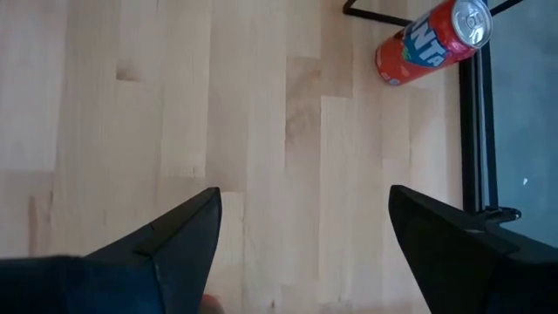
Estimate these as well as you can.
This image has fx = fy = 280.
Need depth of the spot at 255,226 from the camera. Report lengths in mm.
326
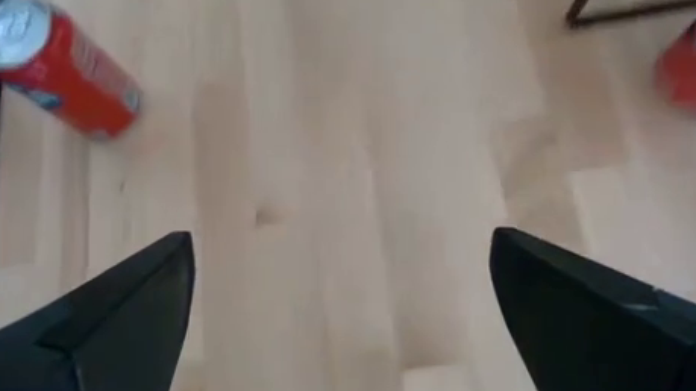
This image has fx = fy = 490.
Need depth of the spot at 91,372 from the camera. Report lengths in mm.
60
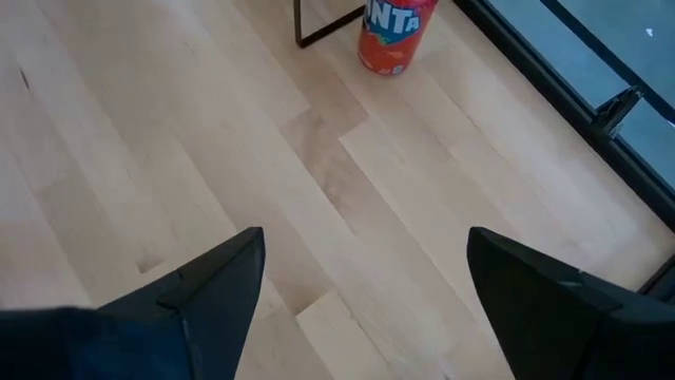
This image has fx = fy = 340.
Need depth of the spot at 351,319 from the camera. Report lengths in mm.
323
